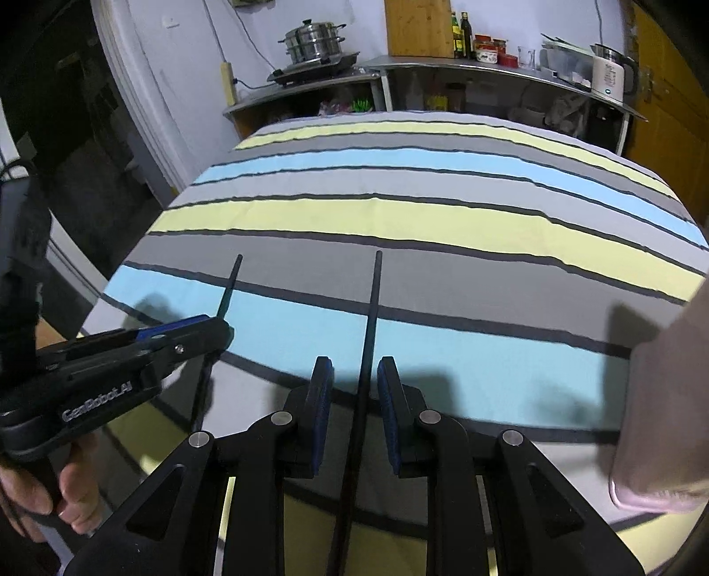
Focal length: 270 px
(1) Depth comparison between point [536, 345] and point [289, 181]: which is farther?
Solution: point [289, 181]
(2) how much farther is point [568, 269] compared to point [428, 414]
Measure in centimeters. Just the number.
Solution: 5.7
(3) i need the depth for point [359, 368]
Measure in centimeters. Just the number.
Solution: 13.2
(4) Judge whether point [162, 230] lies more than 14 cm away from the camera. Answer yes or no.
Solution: yes
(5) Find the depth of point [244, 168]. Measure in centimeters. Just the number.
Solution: 31.7
